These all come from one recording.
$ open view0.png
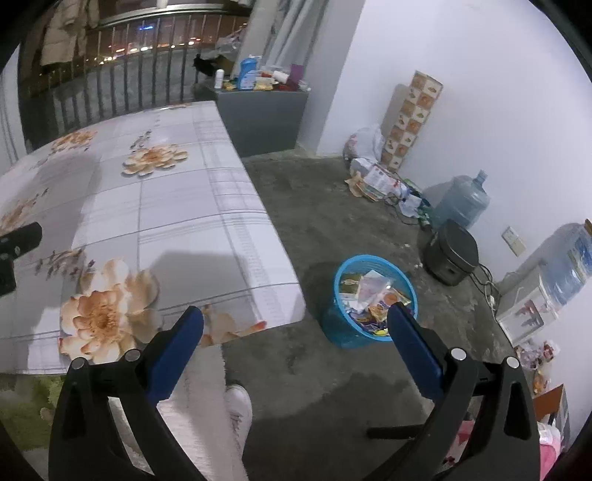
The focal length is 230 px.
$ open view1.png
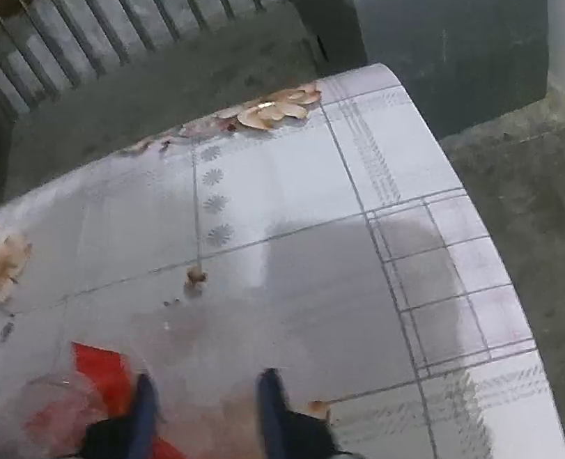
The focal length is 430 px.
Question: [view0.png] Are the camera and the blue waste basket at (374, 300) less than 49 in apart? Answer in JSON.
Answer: {"answer": true}

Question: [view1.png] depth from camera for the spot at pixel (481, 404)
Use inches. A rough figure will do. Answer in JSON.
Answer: {"answer_in": 6}

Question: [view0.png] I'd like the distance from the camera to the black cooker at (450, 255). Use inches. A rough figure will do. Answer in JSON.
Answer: {"answer_in": 33}

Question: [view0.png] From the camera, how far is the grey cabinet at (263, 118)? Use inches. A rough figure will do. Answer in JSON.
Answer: {"answer_in": 43}

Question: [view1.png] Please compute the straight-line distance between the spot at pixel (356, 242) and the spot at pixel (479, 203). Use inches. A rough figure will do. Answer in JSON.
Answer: {"answer_in": 29}

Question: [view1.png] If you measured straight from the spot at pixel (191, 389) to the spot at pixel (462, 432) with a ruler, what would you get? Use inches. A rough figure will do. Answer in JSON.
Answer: {"answer_in": 5}

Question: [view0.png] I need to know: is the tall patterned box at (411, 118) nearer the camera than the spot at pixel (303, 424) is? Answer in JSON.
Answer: {"answer": false}

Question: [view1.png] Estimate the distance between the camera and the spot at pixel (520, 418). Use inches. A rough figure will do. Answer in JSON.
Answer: {"answer_in": 6}

